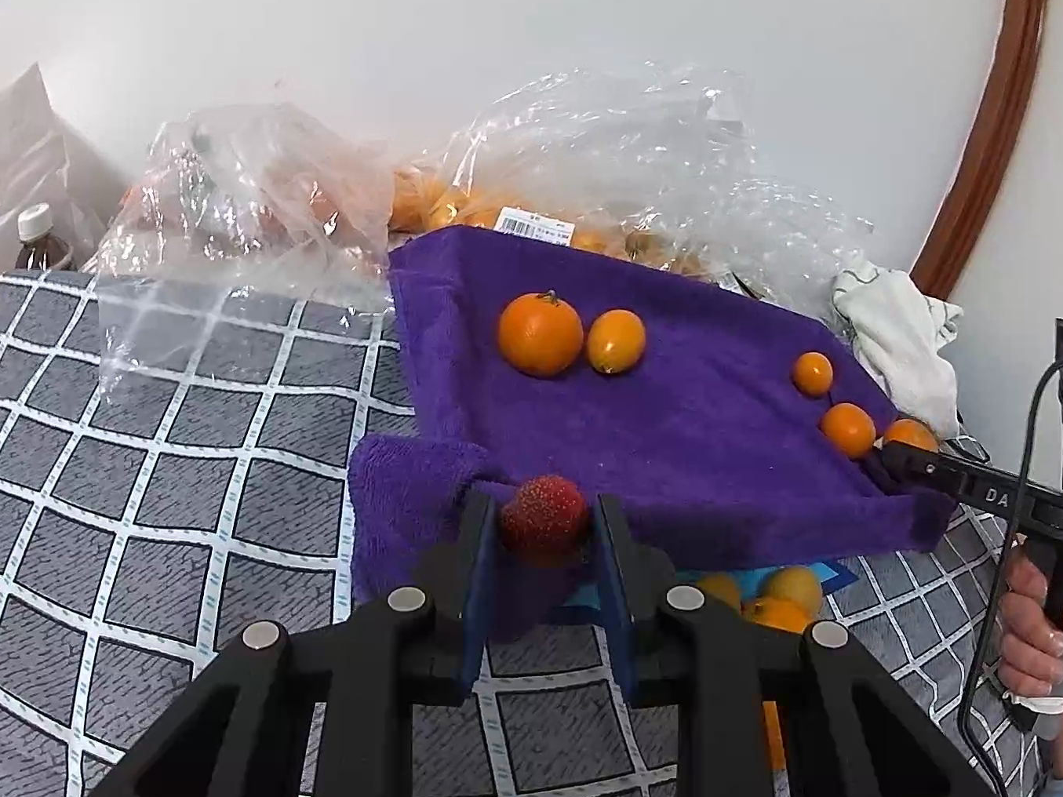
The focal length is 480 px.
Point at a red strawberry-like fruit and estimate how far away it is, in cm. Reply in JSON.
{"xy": [544, 525], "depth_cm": 10.9}
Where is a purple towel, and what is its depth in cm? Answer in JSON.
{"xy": [718, 461], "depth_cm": 23.5}
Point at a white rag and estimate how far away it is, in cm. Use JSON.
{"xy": [897, 326], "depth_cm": 38.1}
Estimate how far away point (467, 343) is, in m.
0.21
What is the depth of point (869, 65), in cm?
38.1
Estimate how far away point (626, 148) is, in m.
0.39
